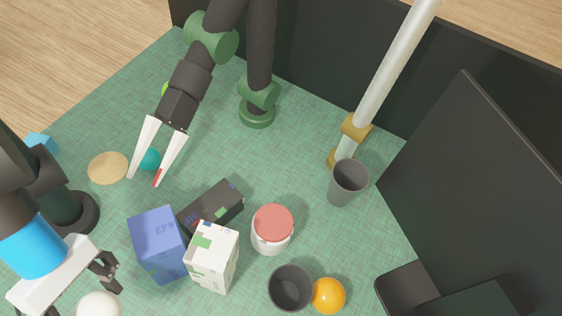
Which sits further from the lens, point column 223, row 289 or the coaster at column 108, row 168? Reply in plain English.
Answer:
Farther: the coaster at column 108, row 168
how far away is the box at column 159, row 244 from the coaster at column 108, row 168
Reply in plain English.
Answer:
Approximately 0.356 metres.
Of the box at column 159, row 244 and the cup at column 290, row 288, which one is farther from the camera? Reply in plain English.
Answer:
The cup is deeper.
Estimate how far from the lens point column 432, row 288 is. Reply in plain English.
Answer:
0.743 metres, roughly.
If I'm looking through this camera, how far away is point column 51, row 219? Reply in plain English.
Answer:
0.663 metres from the camera.
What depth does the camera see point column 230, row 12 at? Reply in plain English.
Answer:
About 0.614 metres from the camera.
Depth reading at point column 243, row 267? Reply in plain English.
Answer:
I'd say 0.731 metres.
